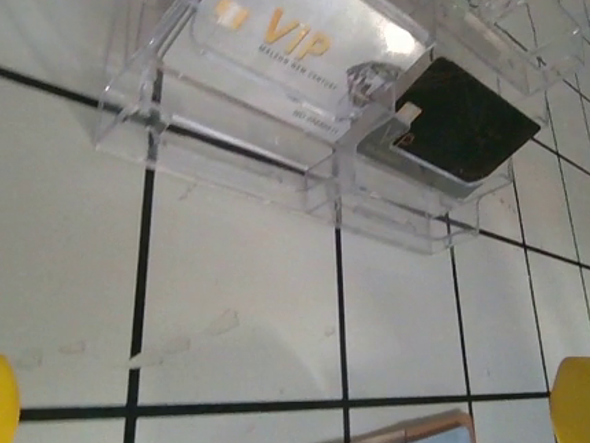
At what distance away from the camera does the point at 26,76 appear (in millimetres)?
169

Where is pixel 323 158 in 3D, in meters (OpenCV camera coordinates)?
(0.013, -0.031, 0.261)

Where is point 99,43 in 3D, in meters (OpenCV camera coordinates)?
(-0.071, -0.064, 0.189)

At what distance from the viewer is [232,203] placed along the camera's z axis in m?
0.217

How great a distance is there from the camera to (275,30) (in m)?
0.179

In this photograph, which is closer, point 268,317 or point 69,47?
point 69,47

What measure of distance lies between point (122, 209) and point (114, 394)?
59 mm

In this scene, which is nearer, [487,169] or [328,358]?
[328,358]

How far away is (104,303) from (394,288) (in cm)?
15.4

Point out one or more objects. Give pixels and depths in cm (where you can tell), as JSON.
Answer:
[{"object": "clear tray", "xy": [133, 100]}, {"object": "black card", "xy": [458, 121], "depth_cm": 24.3}, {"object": "whitish-silver card", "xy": [291, 32], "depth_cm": 18.1}]

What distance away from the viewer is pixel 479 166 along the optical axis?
0.273 meters

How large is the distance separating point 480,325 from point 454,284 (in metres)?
0.033

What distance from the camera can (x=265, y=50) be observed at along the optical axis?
18.4 cm

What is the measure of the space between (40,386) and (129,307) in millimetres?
35

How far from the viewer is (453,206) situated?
33.7cm

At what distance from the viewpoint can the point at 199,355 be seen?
19.2cm

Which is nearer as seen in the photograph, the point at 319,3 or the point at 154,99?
the point at 319,3

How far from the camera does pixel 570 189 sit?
48.9 centimetres
